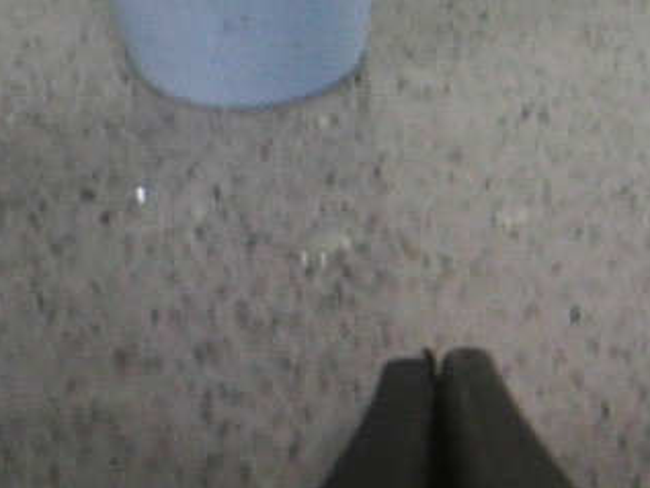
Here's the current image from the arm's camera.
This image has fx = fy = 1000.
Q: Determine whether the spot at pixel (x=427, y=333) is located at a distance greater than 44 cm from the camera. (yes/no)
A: No
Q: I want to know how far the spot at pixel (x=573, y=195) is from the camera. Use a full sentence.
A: From the look of it, the spot at pixel (x=573, y=195) is 20.6 cm from the camera.
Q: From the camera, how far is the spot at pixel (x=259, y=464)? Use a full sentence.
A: The camera is separated from the spot at pixel (x=259, y=464) by 16.0 cm.
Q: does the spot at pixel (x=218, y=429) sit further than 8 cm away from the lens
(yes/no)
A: Yes
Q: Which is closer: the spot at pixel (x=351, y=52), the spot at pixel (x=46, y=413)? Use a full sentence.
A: Comparing the spot at pixel (x=351, y=52) and the spot at pixel (x=46, y=413), the smaller distance from the camera belongs to the spot at pixel (x=46, y=413).
